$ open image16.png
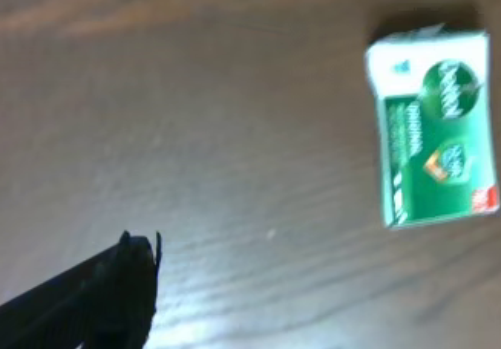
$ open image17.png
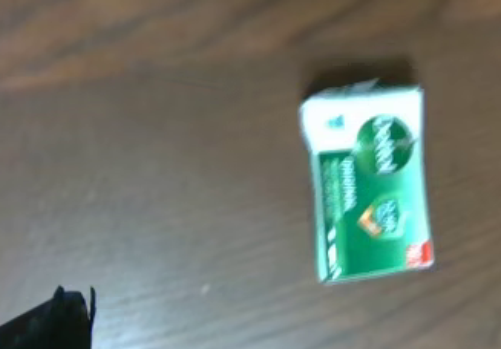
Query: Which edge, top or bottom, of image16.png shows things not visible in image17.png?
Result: bottom
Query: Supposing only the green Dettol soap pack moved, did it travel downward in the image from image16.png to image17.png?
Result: yes
